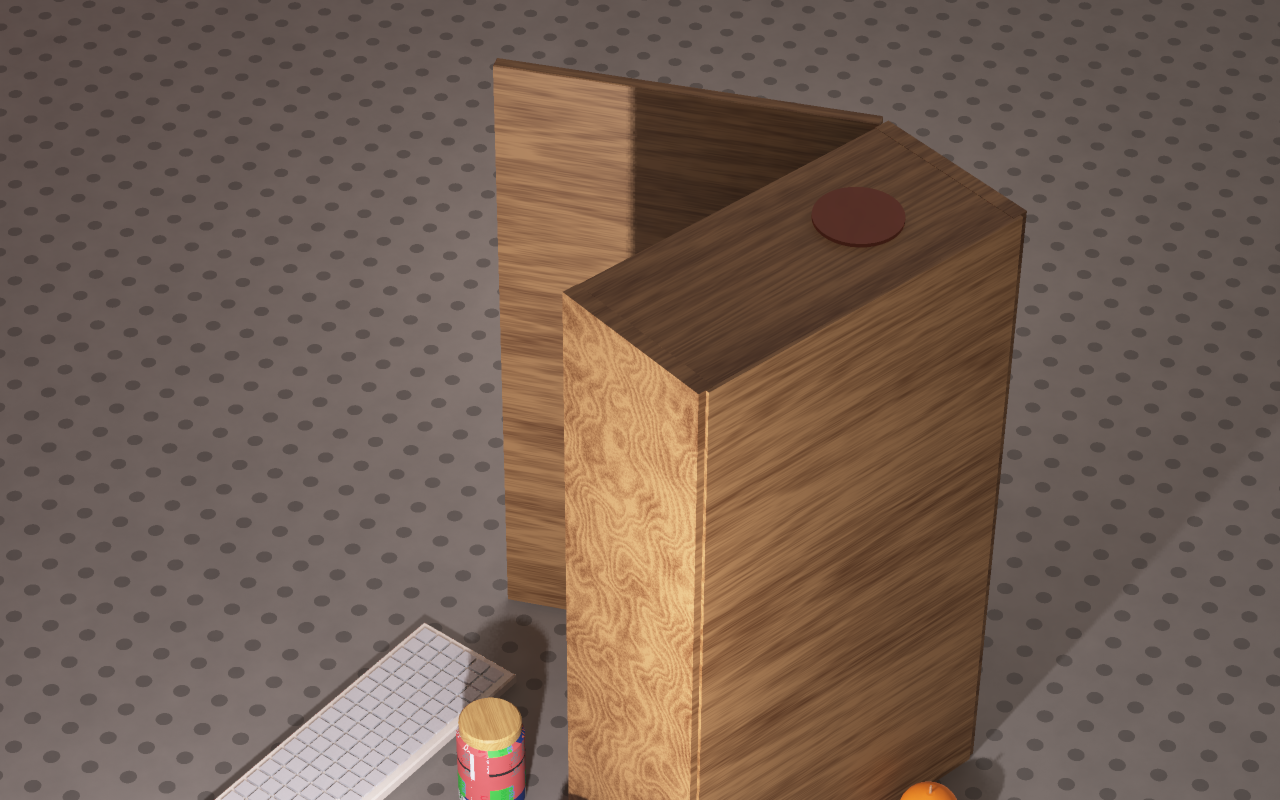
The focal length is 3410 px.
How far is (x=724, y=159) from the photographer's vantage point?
329.0 cm

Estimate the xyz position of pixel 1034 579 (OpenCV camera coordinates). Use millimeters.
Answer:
(437, 199, 3784)

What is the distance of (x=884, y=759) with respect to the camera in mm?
3455

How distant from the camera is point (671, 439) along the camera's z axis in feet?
9.80

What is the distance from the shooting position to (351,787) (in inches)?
138.66

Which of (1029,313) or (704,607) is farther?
(1029,313)

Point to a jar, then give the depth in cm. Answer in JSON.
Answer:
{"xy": [491, 751], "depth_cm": 344.7}

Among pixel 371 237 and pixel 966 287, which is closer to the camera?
pixel 966 287

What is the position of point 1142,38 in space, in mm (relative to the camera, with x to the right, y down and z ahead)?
(675, -485, 4581)

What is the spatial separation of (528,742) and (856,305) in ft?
2.60

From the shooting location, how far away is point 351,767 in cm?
354.4

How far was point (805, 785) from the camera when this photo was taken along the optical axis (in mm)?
3375

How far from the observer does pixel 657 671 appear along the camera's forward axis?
125.56 inches

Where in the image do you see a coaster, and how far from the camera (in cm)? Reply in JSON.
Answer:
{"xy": [858, 217], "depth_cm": 310.1}

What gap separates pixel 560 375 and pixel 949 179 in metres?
0.55

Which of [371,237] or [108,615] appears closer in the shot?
[108,615]

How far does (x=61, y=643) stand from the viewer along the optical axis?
12.140 feet

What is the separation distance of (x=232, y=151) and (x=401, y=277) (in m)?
0.34

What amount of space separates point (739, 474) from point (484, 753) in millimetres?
575
